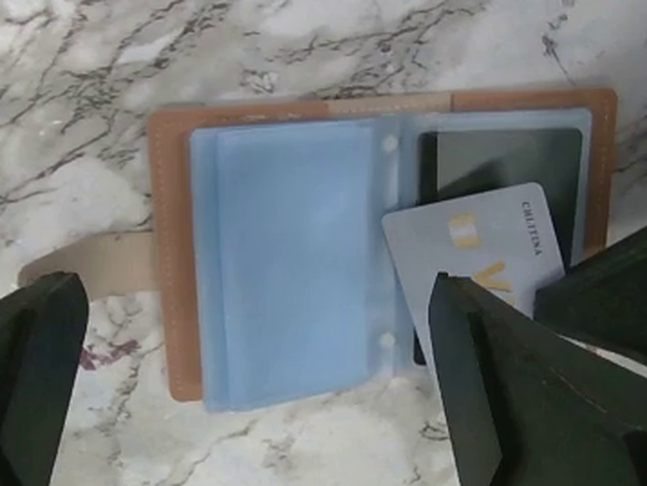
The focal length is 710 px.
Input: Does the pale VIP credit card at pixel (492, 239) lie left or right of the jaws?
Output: right
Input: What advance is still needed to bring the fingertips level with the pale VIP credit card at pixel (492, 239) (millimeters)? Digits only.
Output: 55
